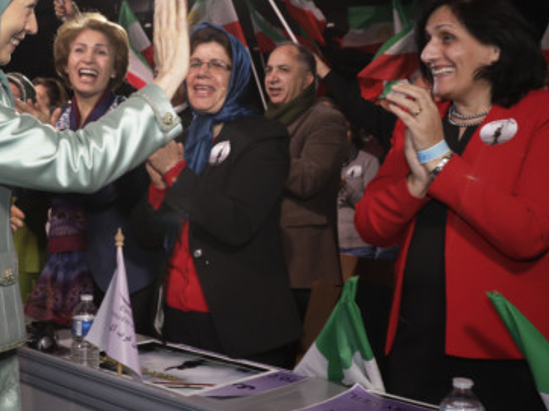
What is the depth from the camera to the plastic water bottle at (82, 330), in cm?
213.7
